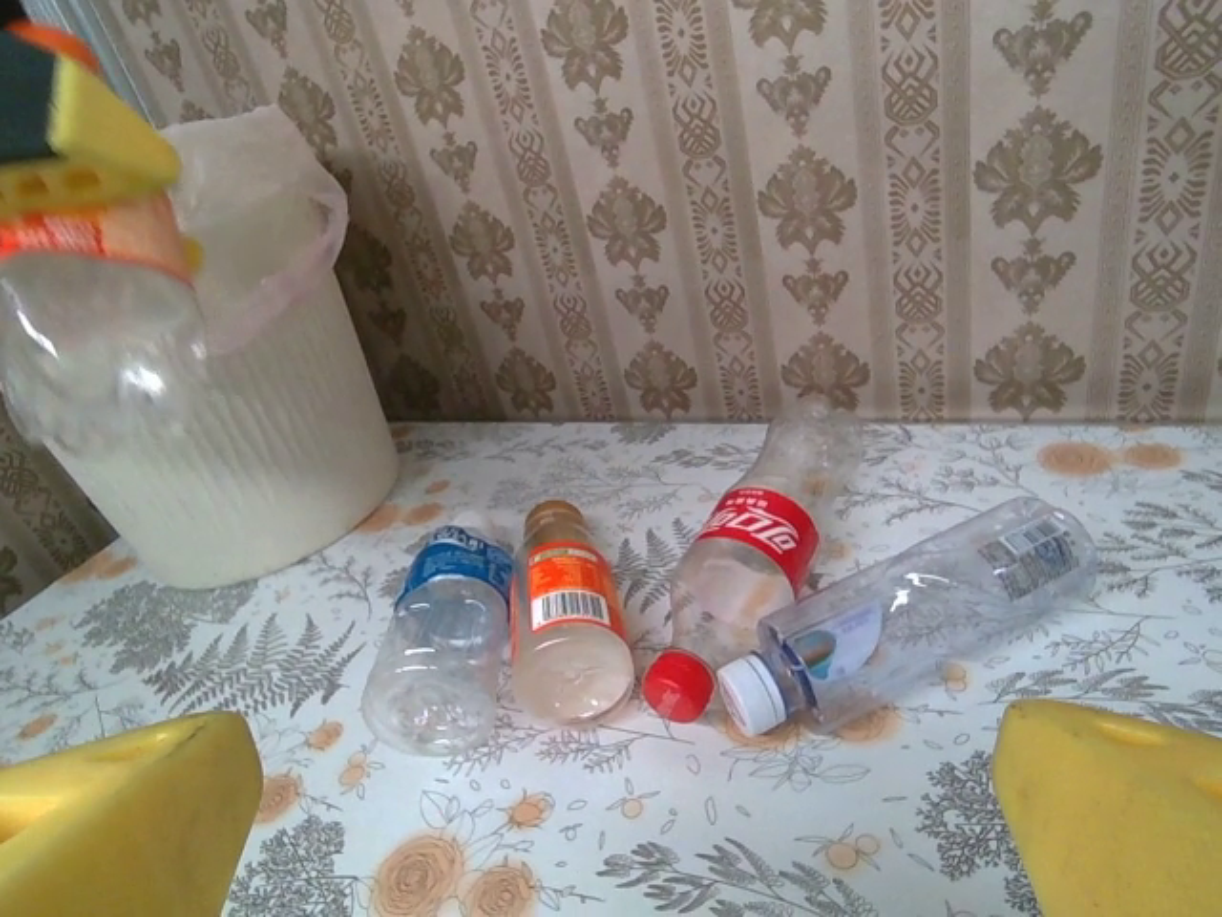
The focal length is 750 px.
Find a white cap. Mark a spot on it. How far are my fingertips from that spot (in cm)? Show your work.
Where the fingertips would meet: at (626, 742), depth ≈ 9.3 cm
White cap: at (753, 698), depth ≈ 31.5 cm
Forward = object depth − fingertip depth = 31.5 − 9.3 = 22.2 cm
Right of the fingertips ≈ 5.7 cm
Down from the fingertips ≈ 6.6 cm
Distance = √(forward² + right² + down²) = √(22.2² + 5.7² + 6.6²) = 23.9 cm
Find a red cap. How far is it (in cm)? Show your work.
Position in the image: (676, 686)
Edges: (650, 667), (707, 705)
Span in the image = √((707 − 650)² + (705 − 667)²) = 69 px
True span ≈ 3.0 cm
Depth = focal length × true span / span in the image = 750 × 3.0 / 69 = 32.6 cm
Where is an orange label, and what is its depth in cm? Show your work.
Position in the image: (569, 581)
Edges: (527, 590), (615, 590)
Span in the image = 615 − 527 = 88 px
True span ≈ 4.5 cm
Depth = focal length × true span / span in the image = 750 × 4.5 / 88 = 38.4 cm
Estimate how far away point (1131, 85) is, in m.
0.414
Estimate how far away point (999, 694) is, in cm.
33.1
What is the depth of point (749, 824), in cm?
30.7
